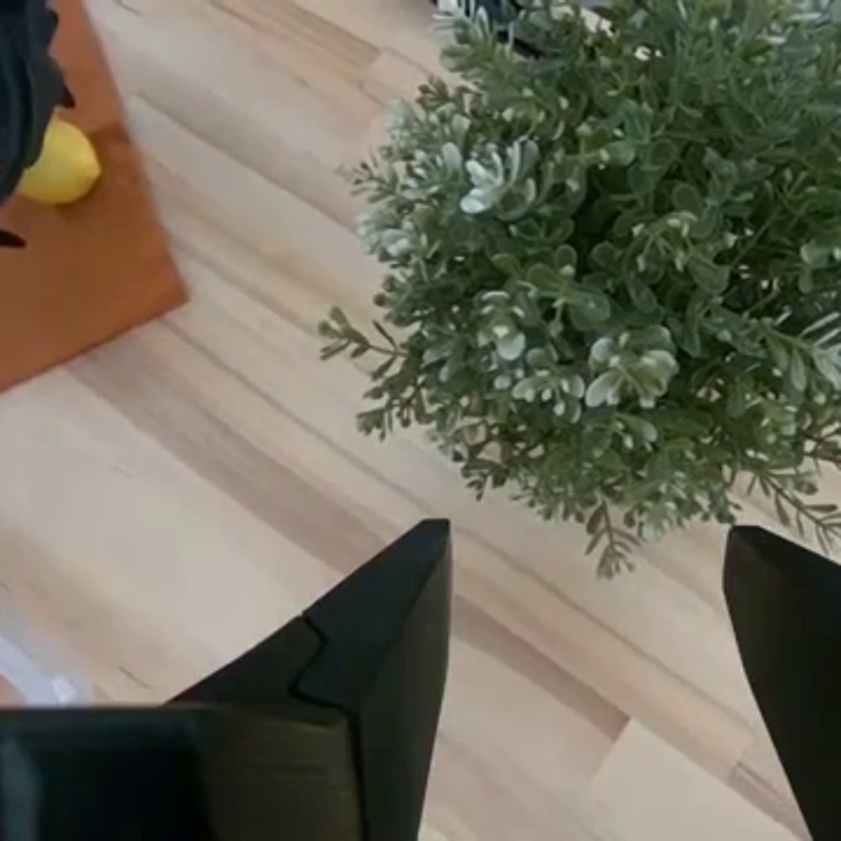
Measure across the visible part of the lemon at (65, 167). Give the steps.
True size: about 4.0 cm
Edge pixels: (47, 204), (82, 133)
Apparent size = sqrt((82 - 47)^2 + (204 - 133)^2) = 79 px
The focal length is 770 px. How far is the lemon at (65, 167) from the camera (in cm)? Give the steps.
Distance = focal length * true size / apparent size = 770 * 4.0 / 79 = 39.0 cm
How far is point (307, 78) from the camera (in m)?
0.412
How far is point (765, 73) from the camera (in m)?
0.170
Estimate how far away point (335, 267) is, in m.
0.394
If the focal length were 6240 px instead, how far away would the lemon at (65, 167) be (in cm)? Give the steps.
Distance = focal length * true size / apparent size = 6240 * 4.0 / 79 = 315.9 cm
